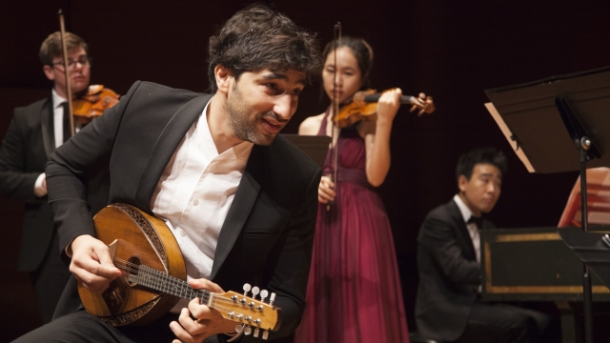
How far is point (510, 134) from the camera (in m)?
3.092
